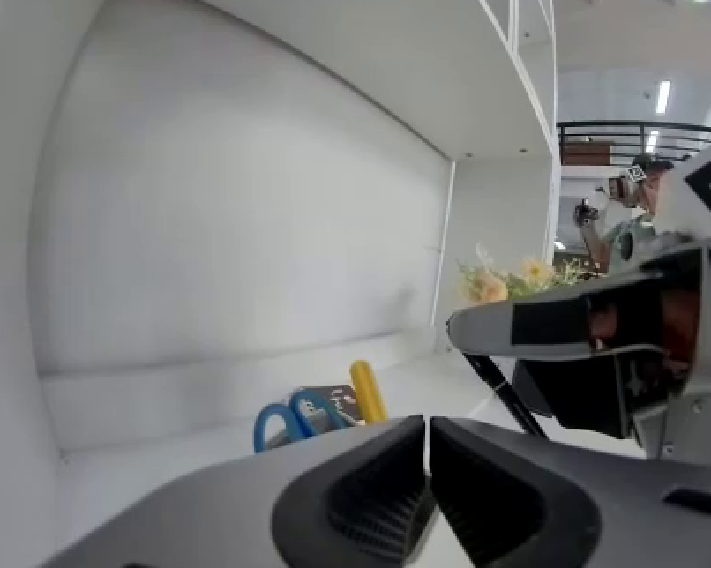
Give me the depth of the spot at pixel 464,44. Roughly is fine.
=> 241 millimetres
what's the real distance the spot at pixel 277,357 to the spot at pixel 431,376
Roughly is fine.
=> 294 millimetres
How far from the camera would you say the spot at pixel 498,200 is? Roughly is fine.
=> 522 millimetres
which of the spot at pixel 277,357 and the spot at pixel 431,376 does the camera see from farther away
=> The spot at pixel 431,376
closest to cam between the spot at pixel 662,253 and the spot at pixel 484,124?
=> The spot at pixel 662,253
